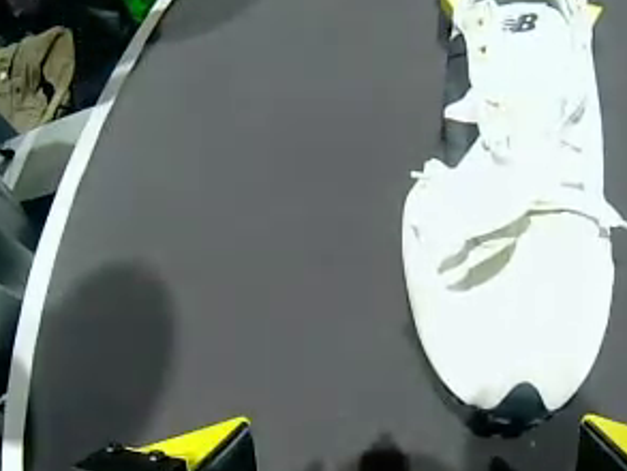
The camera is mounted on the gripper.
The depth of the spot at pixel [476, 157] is 18 cm.
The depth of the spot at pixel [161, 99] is 41 cm.
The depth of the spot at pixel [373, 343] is 24 cm.
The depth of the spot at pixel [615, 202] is 24 cm.
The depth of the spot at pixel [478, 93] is 19 cm.
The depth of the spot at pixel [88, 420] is 27 cm.
